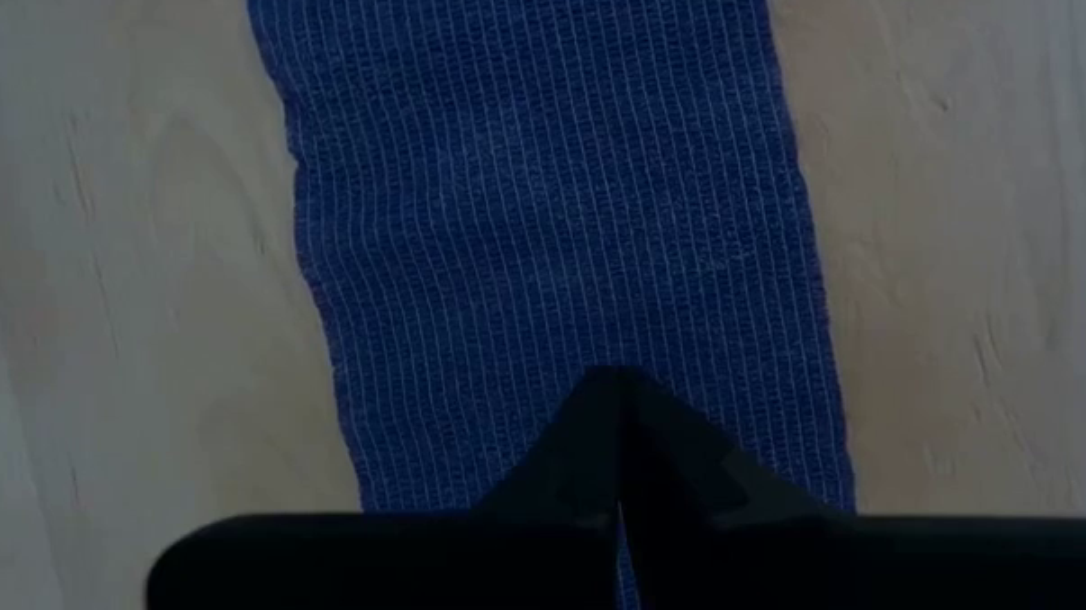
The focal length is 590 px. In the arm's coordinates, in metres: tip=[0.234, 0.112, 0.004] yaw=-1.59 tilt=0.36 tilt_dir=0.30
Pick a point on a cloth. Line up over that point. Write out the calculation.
Cloth: at (552, 213)
Going straight down, the gripper lands at: (619, 377)
Offset right in the image ~ -0.014 m
Offset up in the image ~ 0.034 m
Image right, in the arm's axes = (cos(yaw), sin(yaw)) = (cos(-1.59), sin(-1.59)) = (-0.019, -1.000)
Image up, in the arm's axes = (-sin(yaw), cos(yaw)) = (1.000, -0.019)
Move = offset right * image right + offset up * image up = -0.014 * (-0.019, -1.000) + 0.034 * (1.000, -0.019) = (0.034, 0.013) m
New position = tip + move = (0.234, 0.112) + (0.034, 0.013) = (0.268, 0.125) m
Distance to move = sqrt(0.034**2 + 0.013**2) = 0.036 m
Lined up before moving (within 0.02 m)? 0.036 >= 0.02, so no
